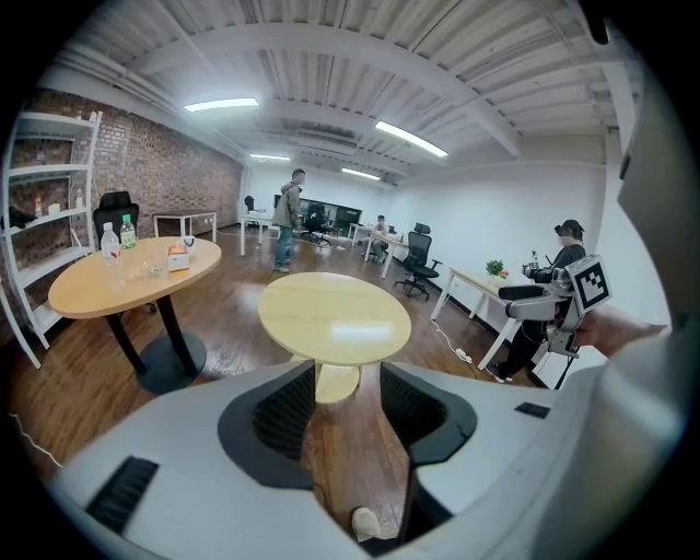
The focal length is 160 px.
For this image, determine the depth of the point at (327, 260).
(a) 2.13 m
(b) 3.51 m
Answer:
(b) 3.51 m
From the camera, how far is the point at (486, 233)?
(a) 1.55 m
(b) 2.23 m
(c) 4.60 m
(d) 3.20 m
Answer:
(b) 2.23 m
From this vantage point, how far off is the point at (488, 325)?
(a) 7.87 m
(b) 2.06 m
(c) 4.03 m
Answer:
(b) 2.06 m
Guess how far the point at (271, 155) is from the lens.
(a) 18.15 m
(b) 39.62 m
(c) 8.31 m
(d) 3.81 m
Answer:
(d) 3.81 m
What's the length of the vector from the point at (258, 276) to the point at (488, 325)?
(a) 1.07 m
(b) 6.47 m
(c) 3.56 m
(d) 1.95 m
Answer:
(c) 3.56 m
Where along the depth axis is the point at (258, 276), counting from the camera?
(a) 3.54 m
(b) 5.66 m
(c) 1.39 m
(d) 2.22 m
Answer:
(d) 2.22 m
